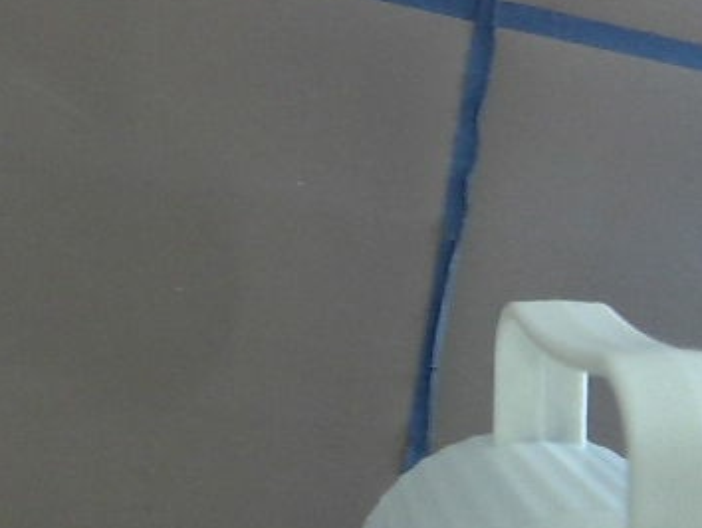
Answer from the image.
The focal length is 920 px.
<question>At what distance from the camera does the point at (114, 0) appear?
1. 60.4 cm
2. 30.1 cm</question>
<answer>2</answer>
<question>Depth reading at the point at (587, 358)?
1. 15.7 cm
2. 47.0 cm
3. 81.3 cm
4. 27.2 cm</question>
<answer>1</answer>
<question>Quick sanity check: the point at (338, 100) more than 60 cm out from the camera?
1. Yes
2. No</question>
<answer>2</answer>
